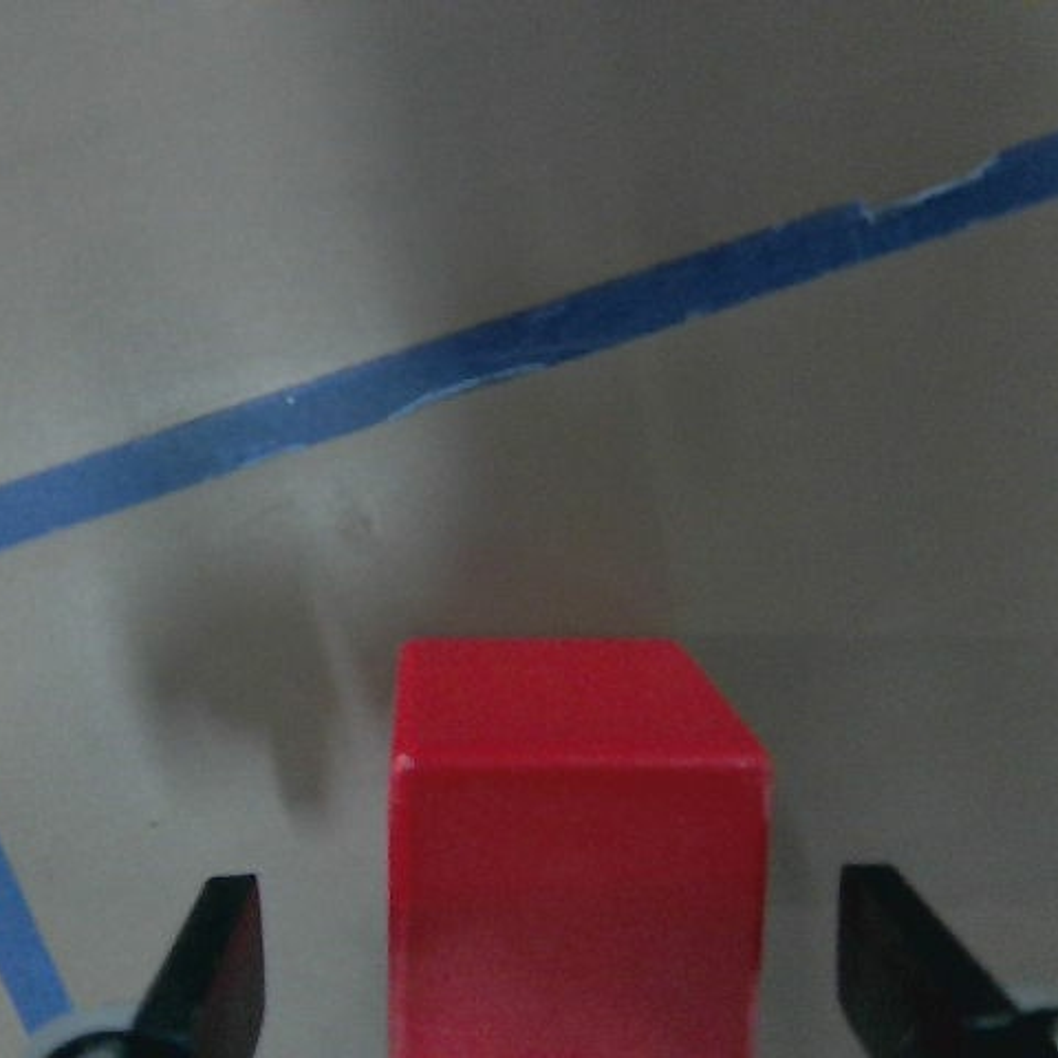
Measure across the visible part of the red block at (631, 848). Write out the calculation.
Actual size ≈ 4.6 cm
Endpoints: (391, 848), (765, 848)
Size in the image = 765 − 391 = 374 px
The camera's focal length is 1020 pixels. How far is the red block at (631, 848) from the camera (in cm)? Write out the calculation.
Distance from the camera = focal length × actual size / size in the image = 1020 × 4.6 / 374 = 12.5 cm
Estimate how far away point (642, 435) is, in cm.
16.8
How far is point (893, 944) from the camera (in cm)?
11.9
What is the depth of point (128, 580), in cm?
16.9
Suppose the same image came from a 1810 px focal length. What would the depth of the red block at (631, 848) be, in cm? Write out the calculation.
Distance from the camera = focal length × actual size / size in the image = 1810 × 4.6 / 374 = 22.3 cm
